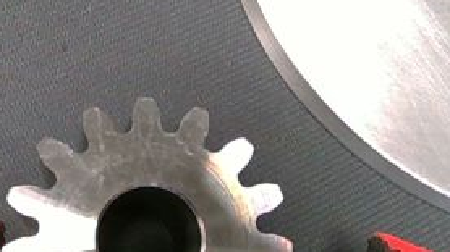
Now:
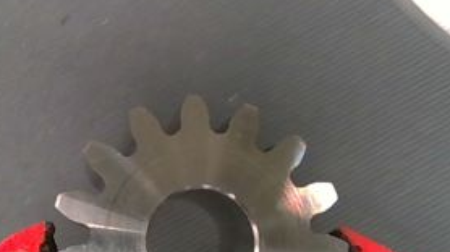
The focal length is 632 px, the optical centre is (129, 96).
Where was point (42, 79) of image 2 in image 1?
out of view
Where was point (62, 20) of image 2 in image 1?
out of view
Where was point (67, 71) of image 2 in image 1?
out of view
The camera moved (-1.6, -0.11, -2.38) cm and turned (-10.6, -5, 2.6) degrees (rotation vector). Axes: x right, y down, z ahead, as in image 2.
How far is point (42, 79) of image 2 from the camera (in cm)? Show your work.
Same point in image 1: out of view, so can't triangulate
Estimated depth ≈ 14.0 cm
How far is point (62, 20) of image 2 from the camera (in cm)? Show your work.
Same point in image 1: out of view, so can't triangulate
Estimated depth ≈ 14.1 cm
